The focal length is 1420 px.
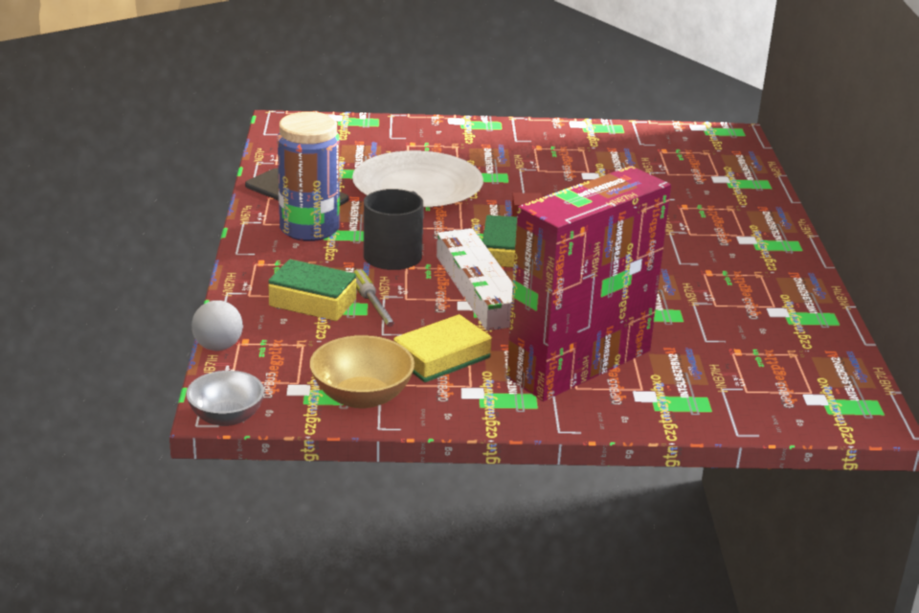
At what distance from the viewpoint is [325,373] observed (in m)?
1.549

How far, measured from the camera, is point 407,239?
177.7 centimetres

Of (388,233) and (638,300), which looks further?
(388,233)

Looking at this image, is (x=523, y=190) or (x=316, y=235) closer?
(x=316, y=235)

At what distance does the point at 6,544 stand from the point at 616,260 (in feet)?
4.427

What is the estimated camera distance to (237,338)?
160.2 cm

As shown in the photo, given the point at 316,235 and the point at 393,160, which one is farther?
the point at 393,160

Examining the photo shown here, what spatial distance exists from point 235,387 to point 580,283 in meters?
0.386

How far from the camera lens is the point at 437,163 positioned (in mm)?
2051

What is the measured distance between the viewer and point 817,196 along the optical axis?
193.4 centimetres

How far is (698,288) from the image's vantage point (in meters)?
1.783

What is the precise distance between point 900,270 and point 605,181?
1.178 feet

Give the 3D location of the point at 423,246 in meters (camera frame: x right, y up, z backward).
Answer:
(-0.047, 0.078, -1.852)

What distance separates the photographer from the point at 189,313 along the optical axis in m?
3.070

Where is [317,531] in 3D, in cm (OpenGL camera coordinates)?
(-24.6, -38.9, -245.7)

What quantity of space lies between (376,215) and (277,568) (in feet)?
2.773

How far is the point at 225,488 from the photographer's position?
2551 millimetres
